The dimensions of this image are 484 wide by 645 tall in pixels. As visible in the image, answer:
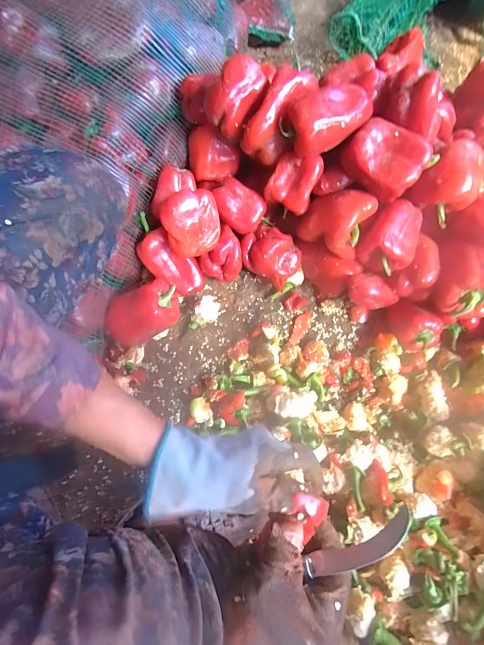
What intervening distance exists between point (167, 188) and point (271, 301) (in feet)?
0.78

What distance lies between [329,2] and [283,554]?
31.32 inches

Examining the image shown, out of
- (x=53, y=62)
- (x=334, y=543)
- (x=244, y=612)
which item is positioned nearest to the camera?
(x=244, y=612)

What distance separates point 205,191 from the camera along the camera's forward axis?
0.44 m

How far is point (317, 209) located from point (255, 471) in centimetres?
35.2

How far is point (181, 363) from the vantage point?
0.52m

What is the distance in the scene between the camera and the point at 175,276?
1.655 feet

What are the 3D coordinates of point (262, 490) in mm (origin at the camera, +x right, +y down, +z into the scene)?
(16, 131, 253)

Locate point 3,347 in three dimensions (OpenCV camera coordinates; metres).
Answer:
(-0.160, 0.016, 0.217)

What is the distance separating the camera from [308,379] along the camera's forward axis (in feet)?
1.56

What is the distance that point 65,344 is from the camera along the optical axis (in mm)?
249

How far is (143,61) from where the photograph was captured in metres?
0.36

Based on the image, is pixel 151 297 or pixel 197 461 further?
pixel 151 297

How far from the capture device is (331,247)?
444 millimetres

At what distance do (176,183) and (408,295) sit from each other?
0.37 meters

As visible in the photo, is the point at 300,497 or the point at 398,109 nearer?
the point at 300,497

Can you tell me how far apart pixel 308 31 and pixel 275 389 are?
607 millimetres

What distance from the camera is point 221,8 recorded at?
39.1 cm

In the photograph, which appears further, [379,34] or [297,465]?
[379,34]

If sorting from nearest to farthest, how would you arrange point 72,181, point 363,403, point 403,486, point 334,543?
point 334,543
point 72,181
point 403,486
point 363,403

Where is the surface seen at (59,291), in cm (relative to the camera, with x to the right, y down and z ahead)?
(-18.8, -3.2, 33.2)

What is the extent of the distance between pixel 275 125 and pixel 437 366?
0.40 metres

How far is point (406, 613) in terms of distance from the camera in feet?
1.23
